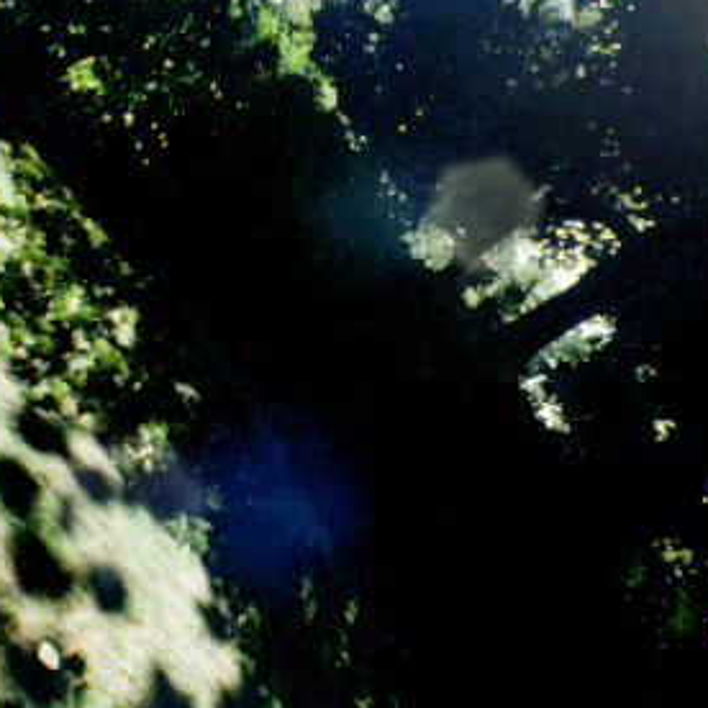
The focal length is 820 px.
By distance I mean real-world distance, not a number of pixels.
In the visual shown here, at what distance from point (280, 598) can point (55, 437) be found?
1786 millimetres

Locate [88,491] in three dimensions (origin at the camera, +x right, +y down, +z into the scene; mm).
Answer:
(-1169, 601, 3565)

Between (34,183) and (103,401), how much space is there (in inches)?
78.8

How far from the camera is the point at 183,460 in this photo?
4.76 metres

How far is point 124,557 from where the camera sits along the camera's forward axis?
3490 millimetres

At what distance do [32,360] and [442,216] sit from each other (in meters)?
68.9

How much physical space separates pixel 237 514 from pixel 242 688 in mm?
1385

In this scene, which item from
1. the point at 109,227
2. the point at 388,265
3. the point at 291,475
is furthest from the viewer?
the point at 388,265

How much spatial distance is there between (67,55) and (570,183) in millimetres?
34256

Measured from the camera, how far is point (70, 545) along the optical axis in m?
3.15

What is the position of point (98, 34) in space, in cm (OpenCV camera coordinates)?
(-229, -283, 719)

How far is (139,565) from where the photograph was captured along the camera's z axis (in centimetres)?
358

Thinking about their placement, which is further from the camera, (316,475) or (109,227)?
(316,475)

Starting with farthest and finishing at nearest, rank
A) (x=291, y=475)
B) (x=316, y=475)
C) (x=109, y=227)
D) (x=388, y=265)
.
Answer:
(x=388, y=265), (x=316, y=475), (x=291, y=475), (x=109, y=227)

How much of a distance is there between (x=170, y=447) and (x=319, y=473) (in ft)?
11.7

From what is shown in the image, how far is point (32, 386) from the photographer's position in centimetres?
364

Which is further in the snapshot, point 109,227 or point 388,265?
point 388,265

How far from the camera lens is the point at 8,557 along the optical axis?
9.00ft

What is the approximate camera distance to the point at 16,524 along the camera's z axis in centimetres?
291

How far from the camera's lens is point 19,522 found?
2930 millimetres

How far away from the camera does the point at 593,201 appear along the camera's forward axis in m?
42.9

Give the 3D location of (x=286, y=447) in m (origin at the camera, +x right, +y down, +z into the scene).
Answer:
(-0.67, 0.89, 7.79)
